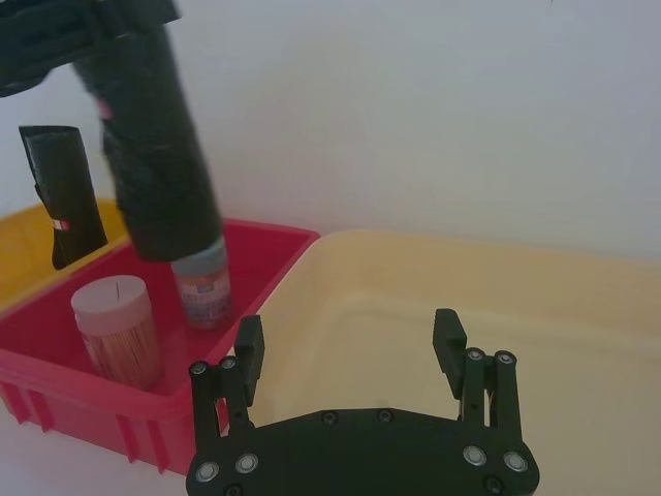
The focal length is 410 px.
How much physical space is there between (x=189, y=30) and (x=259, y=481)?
0.43 metres

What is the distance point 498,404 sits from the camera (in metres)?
0.13

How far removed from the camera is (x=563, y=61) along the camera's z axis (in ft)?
0.97

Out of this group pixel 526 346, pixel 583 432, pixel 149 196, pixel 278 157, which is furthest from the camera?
pixel 278 157

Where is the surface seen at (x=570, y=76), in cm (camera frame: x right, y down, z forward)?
(17.7, -12.7, 29.9)

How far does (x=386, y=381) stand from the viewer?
0.32 meters

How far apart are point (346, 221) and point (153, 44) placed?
0.29m

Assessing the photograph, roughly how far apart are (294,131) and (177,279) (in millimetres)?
185

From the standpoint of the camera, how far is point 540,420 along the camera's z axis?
0.934ft

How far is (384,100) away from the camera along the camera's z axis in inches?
14.32

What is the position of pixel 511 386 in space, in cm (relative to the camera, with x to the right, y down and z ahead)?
(6.2, 4.8, 13.9)

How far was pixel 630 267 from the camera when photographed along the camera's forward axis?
33.1 centimetres

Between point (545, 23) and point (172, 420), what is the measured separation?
0.36m

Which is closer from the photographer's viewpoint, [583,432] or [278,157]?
[583,432]

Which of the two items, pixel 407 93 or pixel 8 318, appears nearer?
pixel 8 318

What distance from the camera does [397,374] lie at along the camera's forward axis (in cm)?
33.0

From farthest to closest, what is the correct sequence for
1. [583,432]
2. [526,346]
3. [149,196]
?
[526,346], [583,432], [149,196]

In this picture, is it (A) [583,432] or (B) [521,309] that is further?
(B) [521,309]

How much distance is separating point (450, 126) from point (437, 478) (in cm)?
31.1

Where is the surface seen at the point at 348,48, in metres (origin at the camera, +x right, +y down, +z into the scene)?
(0.014, -0.174, 0.352)

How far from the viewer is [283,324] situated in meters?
0.32

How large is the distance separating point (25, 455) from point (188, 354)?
12.4 centimetres

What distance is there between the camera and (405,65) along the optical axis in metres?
0.34
